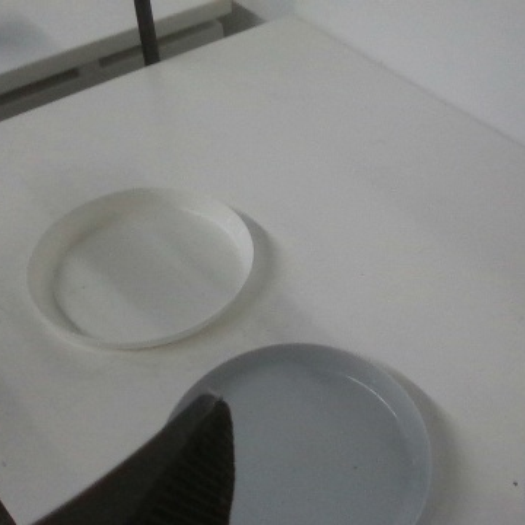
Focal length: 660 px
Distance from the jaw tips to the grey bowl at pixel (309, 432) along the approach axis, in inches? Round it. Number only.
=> 12
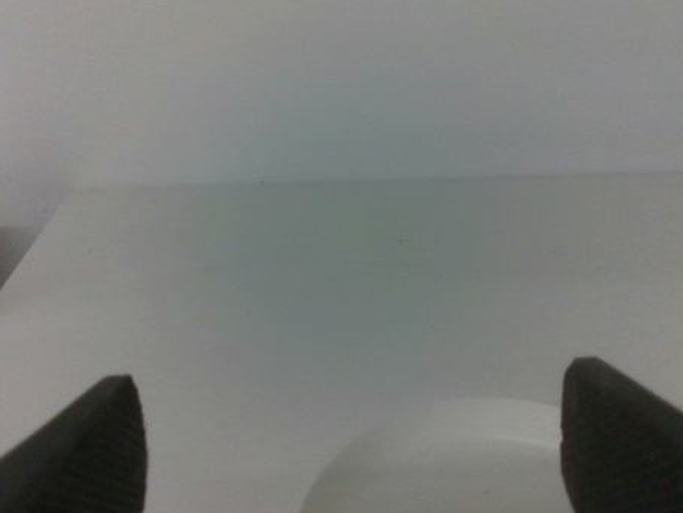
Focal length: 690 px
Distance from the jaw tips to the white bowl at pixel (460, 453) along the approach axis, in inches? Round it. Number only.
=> 8
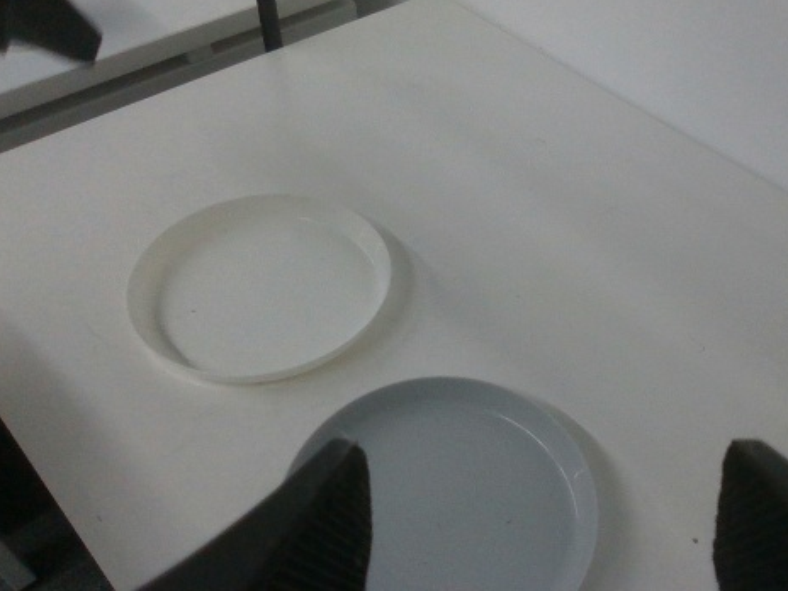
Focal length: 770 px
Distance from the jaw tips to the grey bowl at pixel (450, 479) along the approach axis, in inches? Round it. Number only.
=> 12
